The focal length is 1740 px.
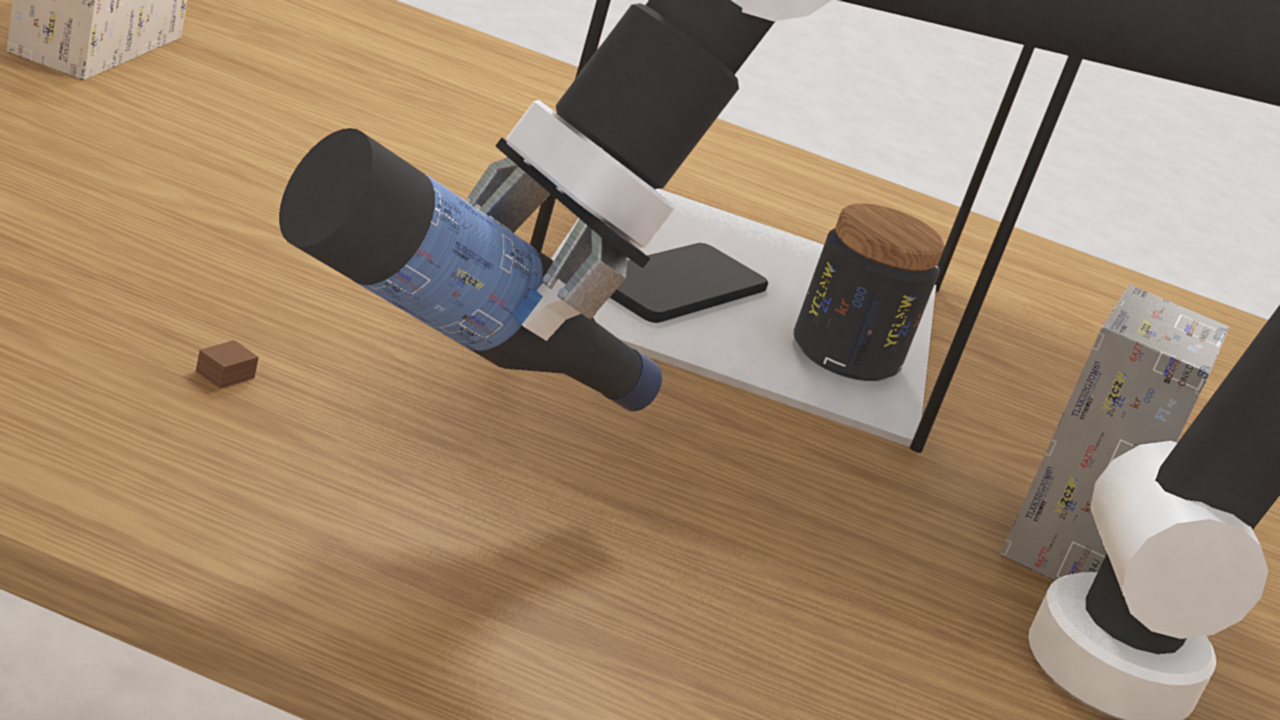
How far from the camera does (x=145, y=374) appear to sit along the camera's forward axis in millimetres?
951

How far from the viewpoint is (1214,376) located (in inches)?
54.50

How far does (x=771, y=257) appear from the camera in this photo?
1332 millimetres

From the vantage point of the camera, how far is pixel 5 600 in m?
1.802

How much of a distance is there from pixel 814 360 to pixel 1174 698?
0.364 m

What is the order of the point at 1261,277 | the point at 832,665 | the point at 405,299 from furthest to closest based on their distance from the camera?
1. the point at 1261,277
2. the point at 832,665
3. the point at 405,299

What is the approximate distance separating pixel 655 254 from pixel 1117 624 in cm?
46.6

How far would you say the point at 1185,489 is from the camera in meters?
0.884

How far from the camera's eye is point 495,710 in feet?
2.575

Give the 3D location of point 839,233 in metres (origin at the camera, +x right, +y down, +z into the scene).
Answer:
(0.133, -0.084, 1.159)

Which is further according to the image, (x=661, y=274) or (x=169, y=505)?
(x=661, y=274)

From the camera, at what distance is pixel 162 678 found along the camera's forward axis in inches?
69.47

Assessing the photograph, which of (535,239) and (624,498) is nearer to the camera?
(624,498)

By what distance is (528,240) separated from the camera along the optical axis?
49.13 inches

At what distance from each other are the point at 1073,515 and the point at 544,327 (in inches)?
14.21

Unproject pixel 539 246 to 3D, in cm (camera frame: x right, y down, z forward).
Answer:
(-6.4, -7.3, 111.8)

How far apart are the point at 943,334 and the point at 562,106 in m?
0.550
